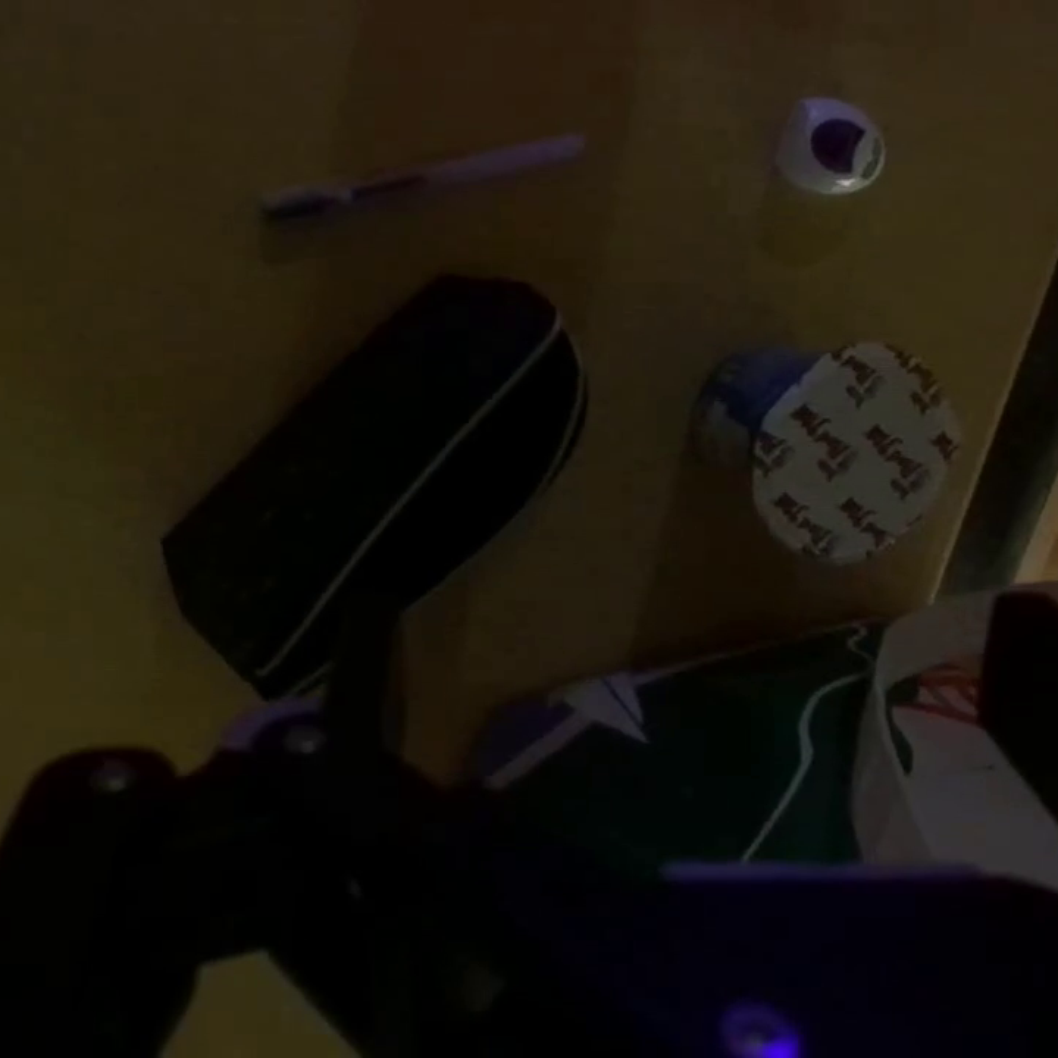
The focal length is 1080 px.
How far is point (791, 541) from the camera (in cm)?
46.4
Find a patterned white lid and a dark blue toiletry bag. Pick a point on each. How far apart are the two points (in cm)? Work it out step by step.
Patterned white lid: at (857, 453), depth ≈ 45.9 cm
Dark blue toiletry bag: at (375, 469), depth ≈ 38.7 cm
Gap across the image ≈ 19.7 cm
Depth gap = 45.9 − 38.7 = 7.2 cm
Total distance = √(gap across the image² + depth gap²) = √(19.7² + 7.2²) = 21.0 cm
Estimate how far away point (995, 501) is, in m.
1.014
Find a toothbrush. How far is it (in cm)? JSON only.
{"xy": [425, 178], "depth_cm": 45.8}
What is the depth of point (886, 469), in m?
0.466
